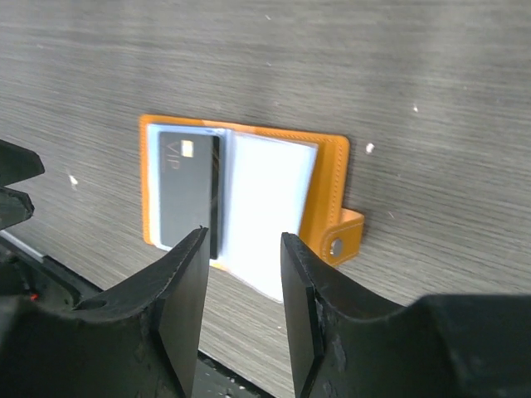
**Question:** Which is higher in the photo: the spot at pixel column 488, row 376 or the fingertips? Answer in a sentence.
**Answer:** The fingertips are higher in the photo.

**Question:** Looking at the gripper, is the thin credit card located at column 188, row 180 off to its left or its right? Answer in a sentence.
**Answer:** In this image, the thin credit card located at column 188, row 180 sits on the gripper's left.

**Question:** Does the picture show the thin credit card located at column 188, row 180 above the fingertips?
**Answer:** Yes.

